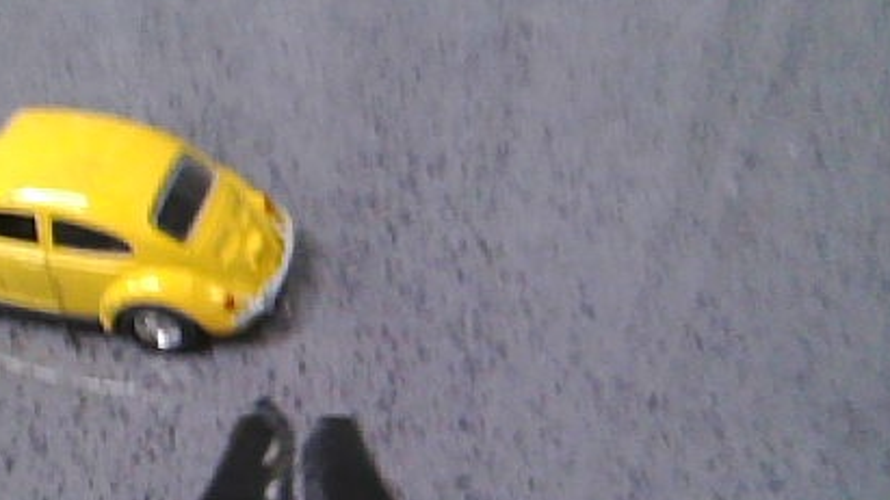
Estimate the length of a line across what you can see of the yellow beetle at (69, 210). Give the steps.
Real size ≈ 4.9 cm
Edge pixels: (53, 313), (86, 112)
Size in pixels = √((86 - 53)² + (313 - 112)²) = 204 px
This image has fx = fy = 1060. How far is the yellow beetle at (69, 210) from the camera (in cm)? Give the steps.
Depth = focal length · real size / size in pixels = 1060 · 4.9 / 204 = 25.5 cm
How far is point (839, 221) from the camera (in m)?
0.275
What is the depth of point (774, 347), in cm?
24.5
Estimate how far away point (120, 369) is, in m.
0.248
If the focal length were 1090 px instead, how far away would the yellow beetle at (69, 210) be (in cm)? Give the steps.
Depth = focal length · real size / size in pixels = 1090 · 4.9 / 204 = 26.2 cm
